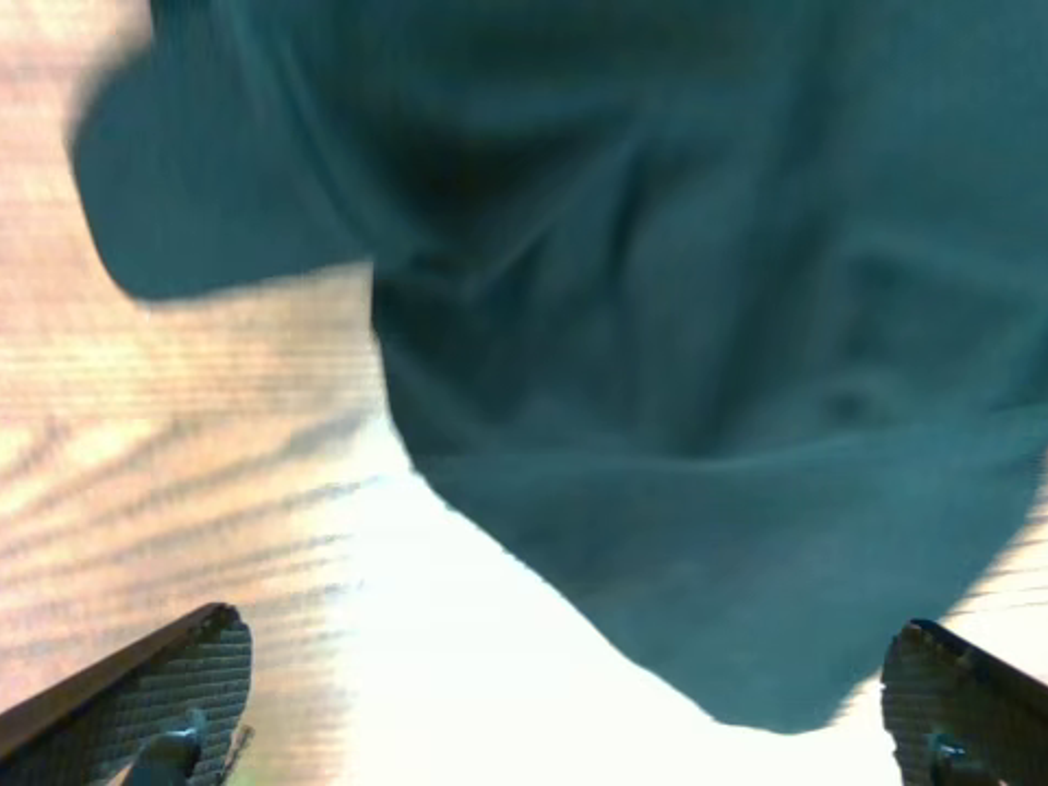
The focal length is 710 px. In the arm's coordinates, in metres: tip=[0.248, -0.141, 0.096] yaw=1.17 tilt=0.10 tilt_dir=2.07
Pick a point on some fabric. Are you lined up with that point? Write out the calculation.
Fabric: at (776, 236)
Where the gripper would land: (550, 409)
Gap right in the picture ≈ 0.051 m
Gap up in the picture ≈ 0.041 m
Picture right, in the arm's axes = (cos(yaw), sin(yaw)) = (cos(1.17), sin(1.17)) = (0.390, 0.921)
Picture up, in the arm's axes = (-sin(yaw), cos(yaw)) = (-0.921, 0.390)
Move = gap right * picture right + gap up * picture up = 0.051 * (0.390, 0.921) + 0.041 * (-0.921, 0.390) = (-0.018, 0.063) m
New position = tip + move = (0.248, -0.141) + (-0.018, 0.063) = (0.230, -0.078) m
Distance to move = sqrt((-0.018)^2 + 0.063^2) = 0.066 m
Lined up (within 0.02 m)? 0.066 >= 0.02, so no
